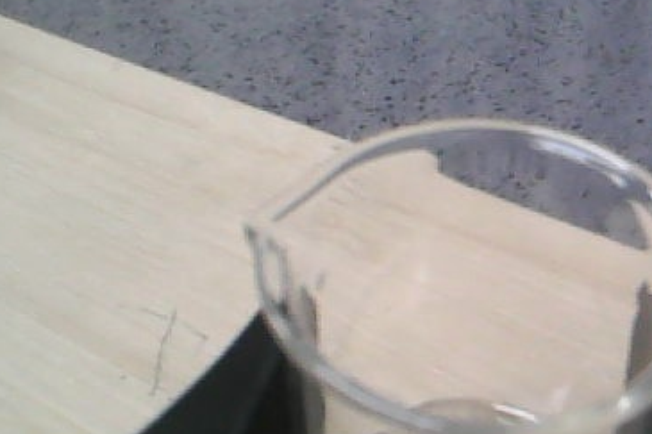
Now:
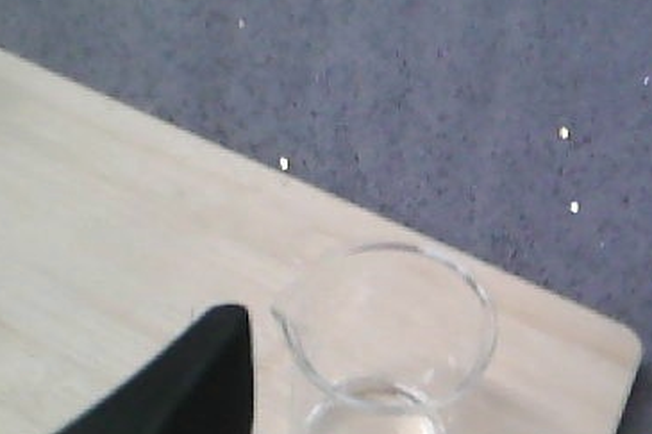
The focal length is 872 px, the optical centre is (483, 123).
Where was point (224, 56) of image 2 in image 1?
[285, 26]
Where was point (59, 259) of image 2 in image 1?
out of view
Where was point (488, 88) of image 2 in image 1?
[628, 47]
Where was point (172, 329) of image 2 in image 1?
[136, 343]
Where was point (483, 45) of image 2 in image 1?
[618, 3]
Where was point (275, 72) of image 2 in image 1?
[349, 40]
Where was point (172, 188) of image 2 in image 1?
[178, 155]
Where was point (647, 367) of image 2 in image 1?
out of view
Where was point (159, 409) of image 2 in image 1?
on the gripper
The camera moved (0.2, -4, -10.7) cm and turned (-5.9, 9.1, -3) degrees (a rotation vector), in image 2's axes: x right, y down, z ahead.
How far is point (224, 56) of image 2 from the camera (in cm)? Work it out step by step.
Match in image 1: (285, 26)
Lens distortion: small
With the camera's turn undone = (285, 26) rotated by (5.9, -9.1, 3) degrees = (136, -89)
Disparity in y = -89 − 56 = -145 px
Pixels from centre = -89 − 123 = -212 px
Depth = (focal length × move down − pixels from centre × move ahead) / disparity = (872 × (-4) − (-212) × (-10.7)) / (-145) = (-3488 − 2268.4) / (-145) = -5756.4 / (-145) = 39.7 cm
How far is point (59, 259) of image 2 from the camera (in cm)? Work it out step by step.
Match in image 1: out of view, so can't triangulate
Estimated depth ≈ 27.3 cm
